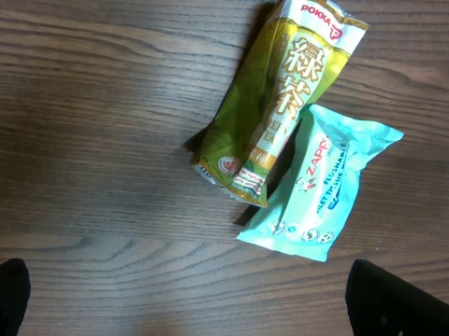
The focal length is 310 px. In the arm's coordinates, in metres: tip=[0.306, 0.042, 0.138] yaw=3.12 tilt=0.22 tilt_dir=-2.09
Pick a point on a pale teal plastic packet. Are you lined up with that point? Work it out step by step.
Pale teal plastic packet: at (295, 228)
Where the gripper would land: (162, 162)
Error right in the image ≈ 0.101 m
Error up in the image ≈ -0.046 m
Image right, in the arm's axes = (cos(yaw), sin(yaw)) = (cos(3.12), sin(3.12)) = (-1.000, 0.022)
Image up, in the arm's axes = (-sin(yaw), cos(yaw)) = (-0.022, -1.000)
Move = error right × image right + error up × image up = 0.101 × (-1.000, 0.022) + (-0.046) × (-0.022, -1.000) = (-0.100, 0.048) m
Goal = tip + move = (0.306, 0.042) + (-0.100, 0.048) = (0.206, 0.090) m
Length of the move = √((-0.100)² + 0.048²) = 0.111 m
Lined up (within 0.02 m)? 0.111 ≥ 0.02, so no
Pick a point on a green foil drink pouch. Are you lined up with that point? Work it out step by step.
Green foil drink pouch: at (309, 37)
Where the gripper would land: (162, 162)
Error right in the image ≈ 0.082 m
Error up in the image ≈ 0.086 m
Image right, in the arm's axes = (cos(yaw), sin(yaw)) = (cos(3.12), sin(3.12)) = (-1.000, 0.022)
Image up, in the arm's axes = (-sin(yaw), cos(yaw)) = (-0.022, -1.000)
Move = error right × image right + error up × image up = 0.082 × (-1.000, 0.022) + 0.086 × (-0.022, -1.000) = (-0.084, -0.084) m
Goal = tip + move = (0.306, 0.042) + (-0.084, -0.084) = (0.222, -0.042) m
Length of the move = √((-0.084)² + (-0.084)²) = 0.119 m
Lined up (within 0.02 m)? 0.119 ≥ 0.02, so no
